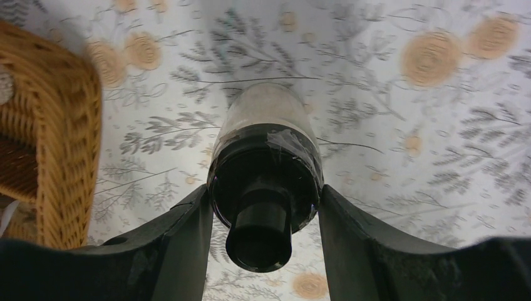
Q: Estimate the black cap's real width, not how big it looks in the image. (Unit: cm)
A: 2.2 cm.
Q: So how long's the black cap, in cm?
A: 3.2 cm.
